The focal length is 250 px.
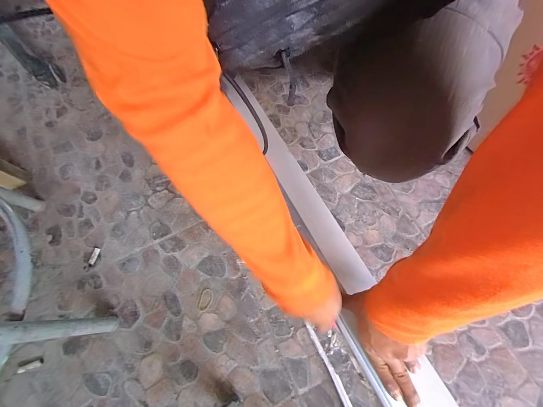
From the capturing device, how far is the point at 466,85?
224mm

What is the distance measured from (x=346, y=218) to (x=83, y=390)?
0.52 m

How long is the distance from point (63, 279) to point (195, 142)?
0.45 m

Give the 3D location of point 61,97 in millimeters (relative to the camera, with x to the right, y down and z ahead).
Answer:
(-525, -267, 615)

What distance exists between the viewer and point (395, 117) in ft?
0.77

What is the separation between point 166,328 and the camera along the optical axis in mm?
418

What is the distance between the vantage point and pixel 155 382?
38.9cm

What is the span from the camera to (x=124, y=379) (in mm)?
391

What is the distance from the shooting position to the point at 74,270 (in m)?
0.45

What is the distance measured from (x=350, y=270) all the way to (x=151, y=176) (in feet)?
1.46

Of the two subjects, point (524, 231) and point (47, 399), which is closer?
point (524, 231)

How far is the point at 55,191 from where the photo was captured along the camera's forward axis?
51.9 centimetres

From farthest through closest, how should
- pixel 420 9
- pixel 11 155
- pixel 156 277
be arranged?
pixel 11 155, pixel 156 277, pixel 420 9

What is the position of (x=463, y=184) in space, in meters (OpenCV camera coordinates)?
(0.161, -0.016, 0.205)

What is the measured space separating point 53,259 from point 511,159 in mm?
654

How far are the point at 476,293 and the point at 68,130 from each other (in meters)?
0.79

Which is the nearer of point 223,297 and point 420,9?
point 420,9

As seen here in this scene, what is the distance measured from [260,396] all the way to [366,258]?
28.3 centimetres

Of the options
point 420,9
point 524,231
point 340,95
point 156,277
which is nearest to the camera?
point 524,231

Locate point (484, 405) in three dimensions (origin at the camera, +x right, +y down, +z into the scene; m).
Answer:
(0.311, 0.296, 0.359)

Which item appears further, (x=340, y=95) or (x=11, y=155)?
(x=11, y=155)

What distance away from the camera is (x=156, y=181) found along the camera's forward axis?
520 millimetres

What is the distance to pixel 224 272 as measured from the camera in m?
0.45
